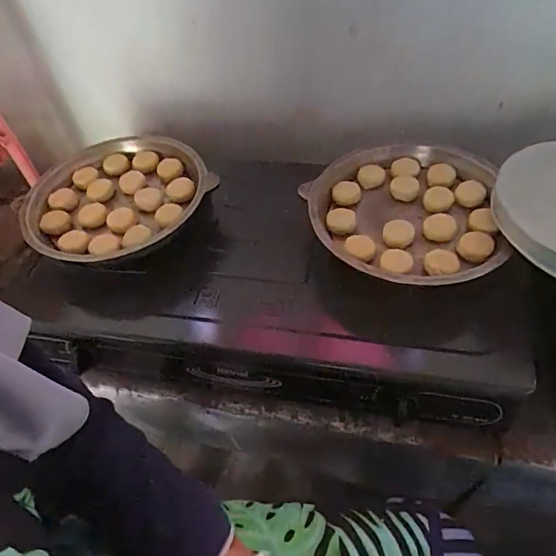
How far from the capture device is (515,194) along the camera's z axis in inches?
21.67

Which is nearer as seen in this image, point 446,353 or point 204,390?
point 446,353

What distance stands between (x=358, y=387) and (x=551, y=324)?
220 mm

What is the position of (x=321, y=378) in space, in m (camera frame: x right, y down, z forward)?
(0.053, 0.122, 0.535)

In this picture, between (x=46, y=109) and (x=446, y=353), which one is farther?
(x=46, y=109)

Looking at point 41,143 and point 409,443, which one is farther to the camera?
point 41,143

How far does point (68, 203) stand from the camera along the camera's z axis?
65.9 cm

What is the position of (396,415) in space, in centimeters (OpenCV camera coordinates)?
(14.6, 16.9, 54.3)

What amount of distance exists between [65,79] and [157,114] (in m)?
0.184

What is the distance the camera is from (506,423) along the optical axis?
1.711 ft

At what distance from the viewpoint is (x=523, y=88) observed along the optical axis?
74.4 cm

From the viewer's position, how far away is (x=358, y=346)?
1.747 feet

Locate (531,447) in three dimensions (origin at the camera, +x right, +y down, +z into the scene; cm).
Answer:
(30.0, 20.1, 52.3)

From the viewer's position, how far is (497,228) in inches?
21.20

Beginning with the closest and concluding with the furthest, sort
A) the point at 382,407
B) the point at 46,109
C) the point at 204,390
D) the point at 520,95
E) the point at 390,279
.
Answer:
the point at 390,279, the point at 382,407, the point at 204,390, the point at 520,95, the point at 46,109

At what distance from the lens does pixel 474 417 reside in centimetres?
51.7

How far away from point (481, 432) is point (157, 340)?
0.412 meters

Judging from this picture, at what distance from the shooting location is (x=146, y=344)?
56.8 centimetres

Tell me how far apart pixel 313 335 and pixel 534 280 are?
250 millimetres

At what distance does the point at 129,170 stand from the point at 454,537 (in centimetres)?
64.7

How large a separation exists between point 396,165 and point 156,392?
46.9 cm

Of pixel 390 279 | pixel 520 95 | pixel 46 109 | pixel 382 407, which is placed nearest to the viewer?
pixel 390 279

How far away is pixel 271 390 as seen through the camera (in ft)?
1.872
